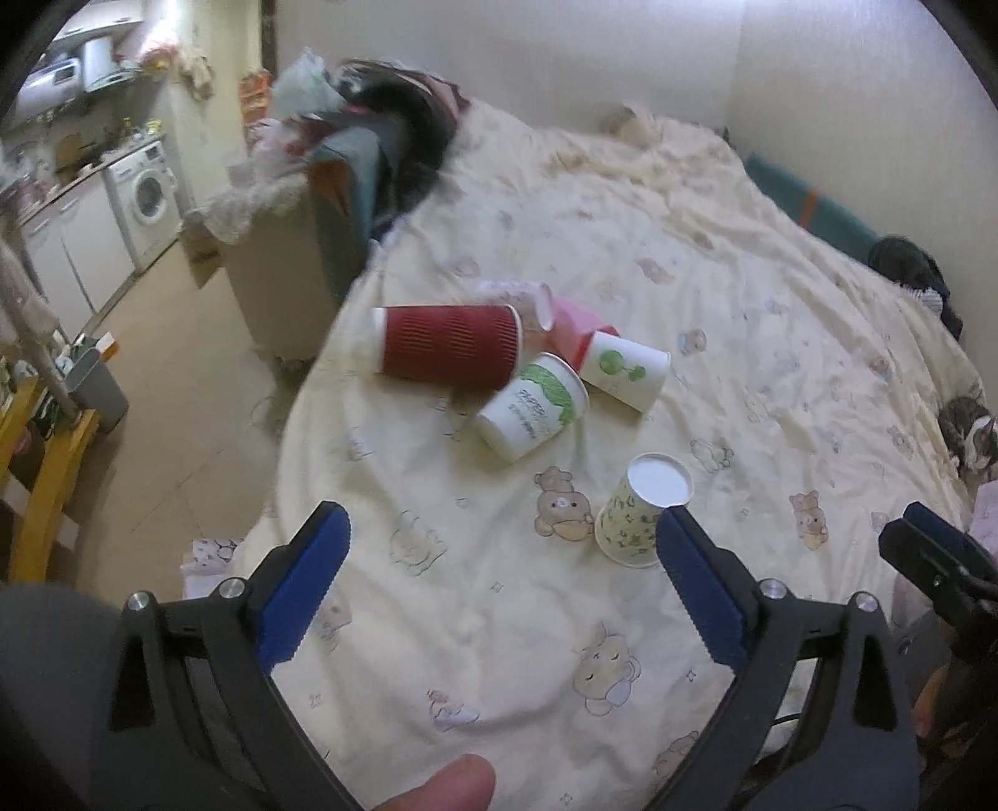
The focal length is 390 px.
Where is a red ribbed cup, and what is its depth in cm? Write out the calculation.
Pixel: (469, 347)
Edges: (384, 348), (519, 348)
Size in pixels = 519 - 384 = 135 px
Actual size: about 11.8 cm
Distance = focal length * actual size / size in pixels = 390 * 11.8 / 135 = 34.1 cm
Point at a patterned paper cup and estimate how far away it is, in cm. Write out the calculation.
Pixel: (629, 370)
Edges: (612, 396), (634, 342)
Size in pixels = sqrt((634 - 612)^2 + (396 - 342)^2) = 58 px
Actual size: about 5.8 cm
Distance = focal length * actual size / size in pixels = 390 * 5.8 / 58 = 39.0 cm
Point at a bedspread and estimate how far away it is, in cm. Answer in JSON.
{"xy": [466, 629], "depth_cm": 21.9}
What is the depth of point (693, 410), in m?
0.40
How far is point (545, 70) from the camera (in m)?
1.14
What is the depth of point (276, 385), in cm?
101.8
